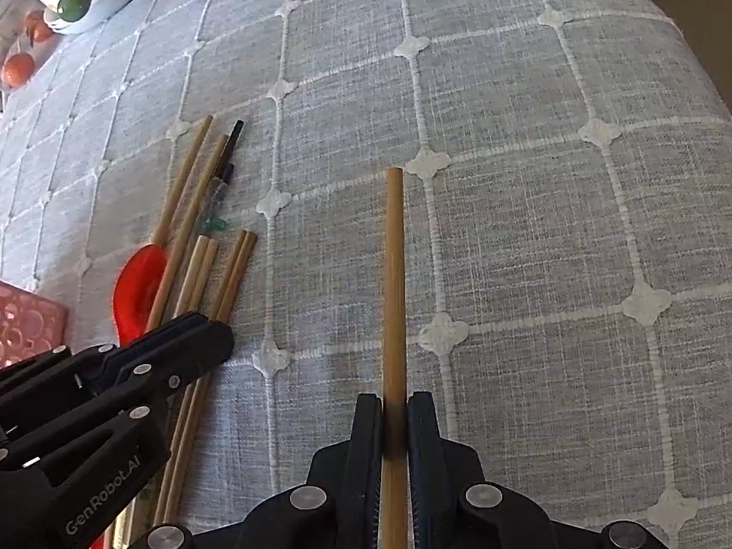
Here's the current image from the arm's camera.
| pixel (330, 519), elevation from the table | 3.2 inches. |
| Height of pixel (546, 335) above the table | 0.0 inches. |
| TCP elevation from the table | 1.1 inches. |
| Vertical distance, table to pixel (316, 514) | 3.3 inches. |
